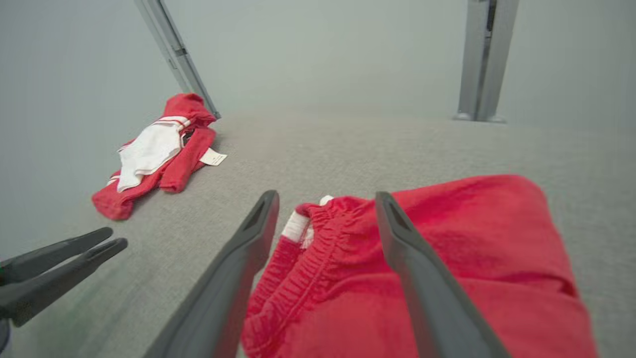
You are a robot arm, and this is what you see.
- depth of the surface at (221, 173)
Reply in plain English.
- The estimated depth of the surface at (221, 173) from the camera is 330 millimeters.
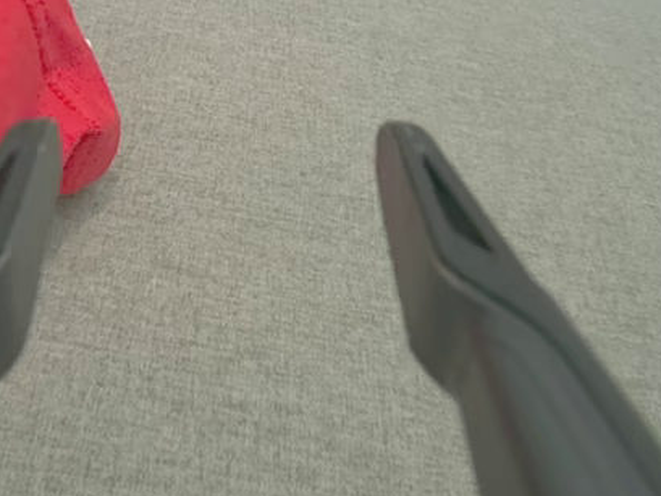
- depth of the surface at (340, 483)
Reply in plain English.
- The estimated depth of the surface at (340, 483) from the camera is 204 millimeters.
